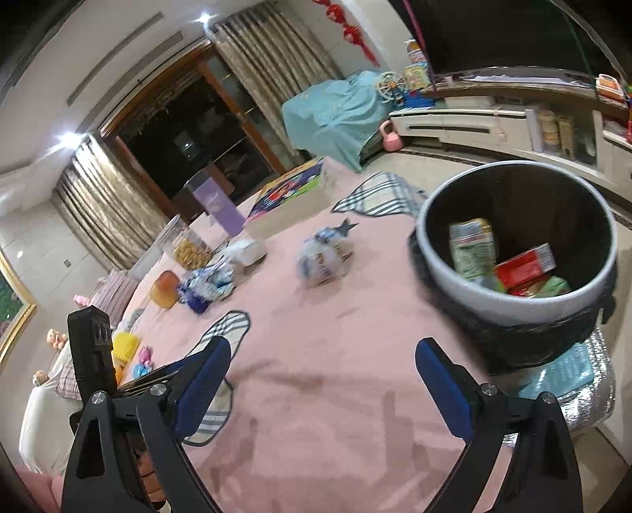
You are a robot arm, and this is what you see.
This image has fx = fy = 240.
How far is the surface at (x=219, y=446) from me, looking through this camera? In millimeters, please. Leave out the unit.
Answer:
184
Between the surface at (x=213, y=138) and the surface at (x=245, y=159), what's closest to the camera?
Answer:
surface at (x=213, y=138)
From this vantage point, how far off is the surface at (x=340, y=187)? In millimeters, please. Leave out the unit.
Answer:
460
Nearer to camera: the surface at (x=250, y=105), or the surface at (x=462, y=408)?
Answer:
surface at (x=462, y=408)
